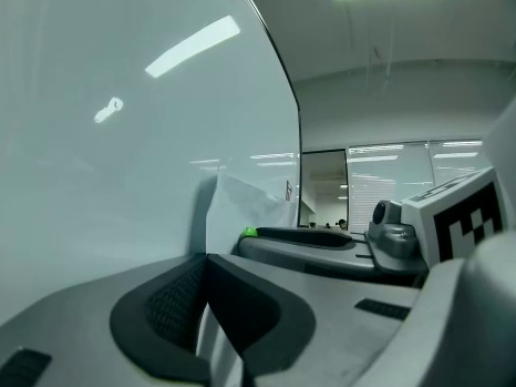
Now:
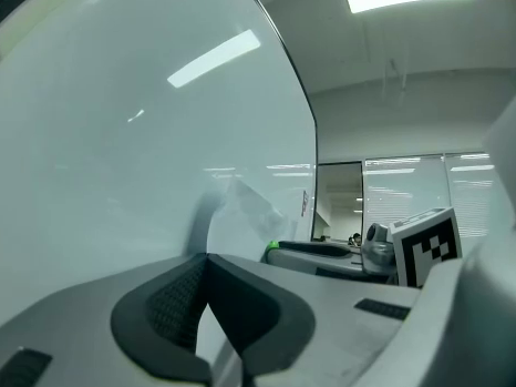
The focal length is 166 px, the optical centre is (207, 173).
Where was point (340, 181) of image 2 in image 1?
[324, 169]
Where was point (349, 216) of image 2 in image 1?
[333, 203]
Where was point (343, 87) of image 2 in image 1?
[327, 75]
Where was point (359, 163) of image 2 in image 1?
[343, 151]
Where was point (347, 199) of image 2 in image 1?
[331, 186]
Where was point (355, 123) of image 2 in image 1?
[339, 111]
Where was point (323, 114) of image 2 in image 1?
[307, 103]
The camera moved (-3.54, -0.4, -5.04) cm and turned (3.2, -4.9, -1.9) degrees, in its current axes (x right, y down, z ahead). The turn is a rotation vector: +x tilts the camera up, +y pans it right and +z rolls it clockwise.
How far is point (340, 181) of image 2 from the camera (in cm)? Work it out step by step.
In image 1: (324, 169)
Lens distortion: too large to triangulate
Depth ≈ 227.7 cm
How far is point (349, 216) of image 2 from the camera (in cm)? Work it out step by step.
In image 1: (333, 203)
Lens distortion: too large to triangulate
Depth ≈ 242.9 cm
